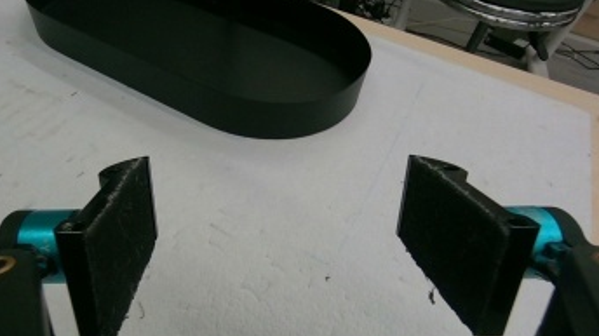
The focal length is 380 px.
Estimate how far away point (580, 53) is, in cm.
170.9
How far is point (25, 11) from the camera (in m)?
0.338
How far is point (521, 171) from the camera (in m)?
0.247
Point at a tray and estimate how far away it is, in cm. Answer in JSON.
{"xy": [253, 60], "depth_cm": 31.0}
